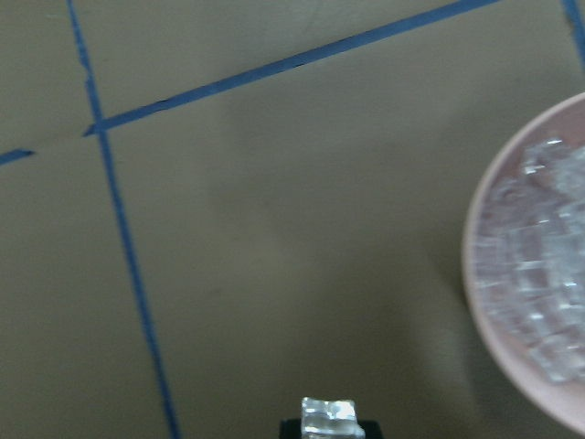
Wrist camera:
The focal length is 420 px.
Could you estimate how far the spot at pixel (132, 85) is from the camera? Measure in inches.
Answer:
15.1 inches from the camera.
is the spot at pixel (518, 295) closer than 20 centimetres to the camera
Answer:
no
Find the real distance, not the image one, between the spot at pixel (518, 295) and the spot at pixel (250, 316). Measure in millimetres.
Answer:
Around 205 millimetres.
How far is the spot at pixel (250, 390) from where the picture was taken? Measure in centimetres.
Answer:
Close to 36.1 centimetres.
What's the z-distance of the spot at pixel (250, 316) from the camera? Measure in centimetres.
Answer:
I'd say 36.1 centimetres.
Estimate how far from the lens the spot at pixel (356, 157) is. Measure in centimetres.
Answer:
Roughly 34.8 centimetres.
